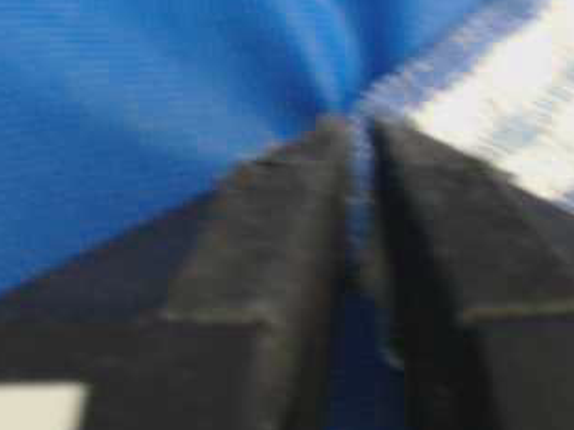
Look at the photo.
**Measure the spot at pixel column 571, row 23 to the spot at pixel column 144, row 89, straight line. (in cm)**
I'd say 6.1 cm.

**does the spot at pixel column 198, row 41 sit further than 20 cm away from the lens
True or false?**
False

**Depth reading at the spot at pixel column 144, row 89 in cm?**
The depth is 15.6 cm.

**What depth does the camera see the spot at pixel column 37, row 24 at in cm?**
Around 15.6 cm.

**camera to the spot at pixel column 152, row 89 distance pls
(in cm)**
15.6 cm from the camera.

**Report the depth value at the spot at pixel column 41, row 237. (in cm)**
I'd say 15.5 cm.

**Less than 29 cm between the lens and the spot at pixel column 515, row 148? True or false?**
True

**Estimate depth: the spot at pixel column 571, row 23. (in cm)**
Maybe 16.3 cm.

